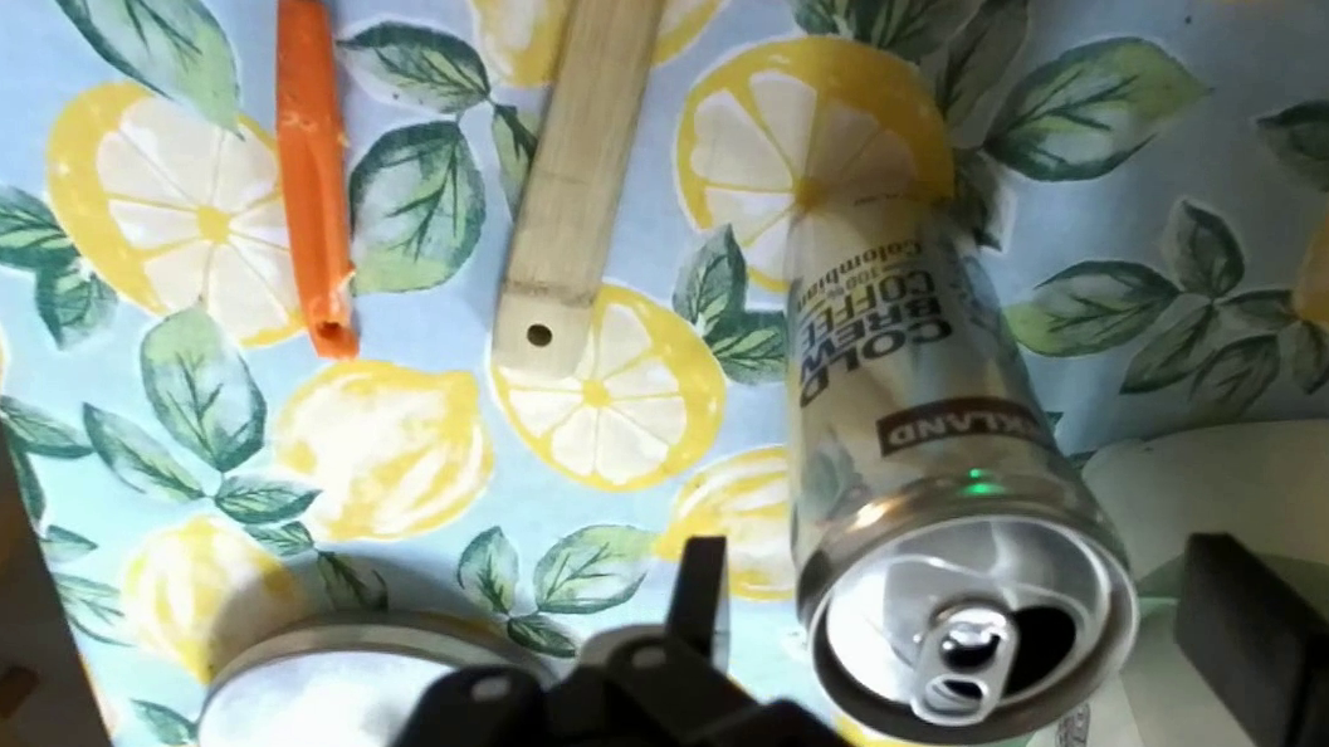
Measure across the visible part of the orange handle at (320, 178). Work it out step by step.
Real size ~ 1.7 cm
Opposite edges: (281, 182), (343, 177)
Size in the image = sqrt((343 - 281)**2 + (182 - 177)**2) = 62 px
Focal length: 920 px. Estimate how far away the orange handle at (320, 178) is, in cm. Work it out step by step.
Distance = focal length * real size / size in the image = 920 * 1.7 / 62 = 25.2 cm
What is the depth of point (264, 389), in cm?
29.6
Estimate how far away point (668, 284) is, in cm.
27.8
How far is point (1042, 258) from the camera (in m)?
0.28
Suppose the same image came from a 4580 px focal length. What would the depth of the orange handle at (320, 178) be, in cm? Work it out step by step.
Distance = focal length * real size / size in the image = 4580 * 1.7 / 62 = 125.6 cm
